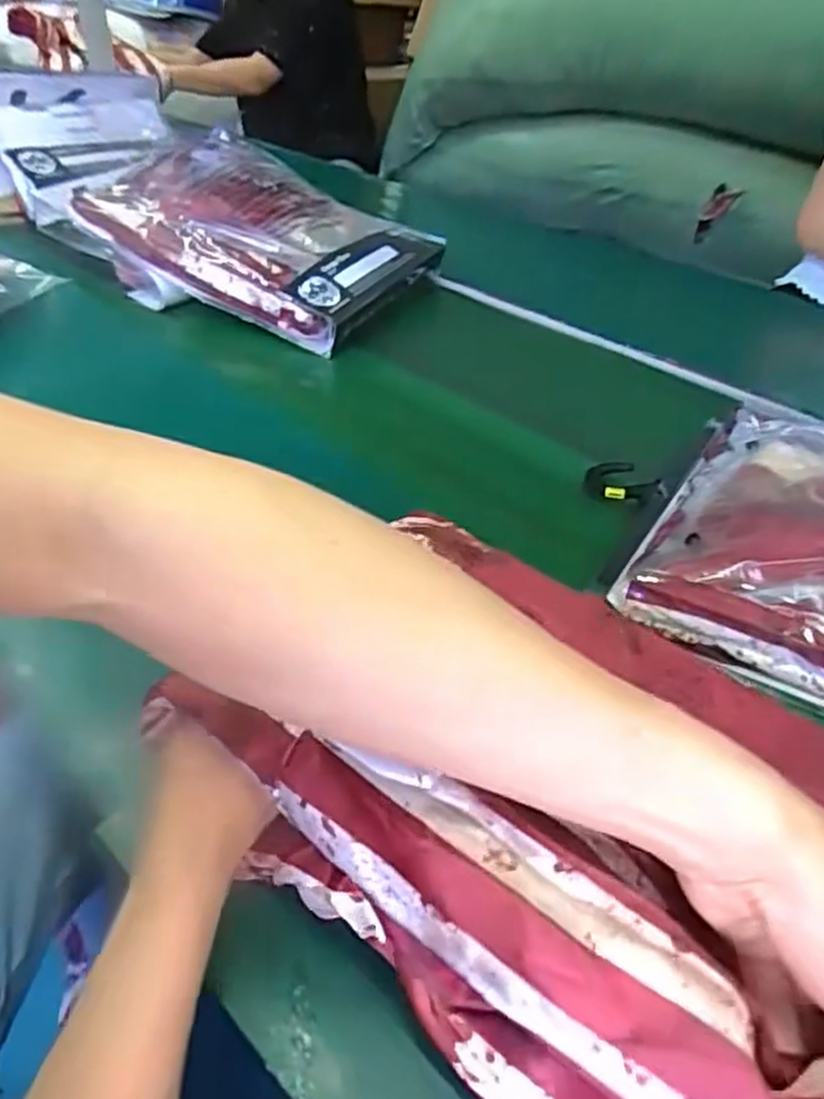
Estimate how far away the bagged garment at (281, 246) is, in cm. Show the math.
Endpoints: (83, 189), (375, 310)
True span ~ 41.5 cm
Span in pixels = sqrt((375 - 83)**2 + (310 - 189)**2) = 316 px
Focal length ~ 750 px
Distance from the camera = focal length * true span / span in pixels = 750 * 41.5 / 316 = 98.5 cm
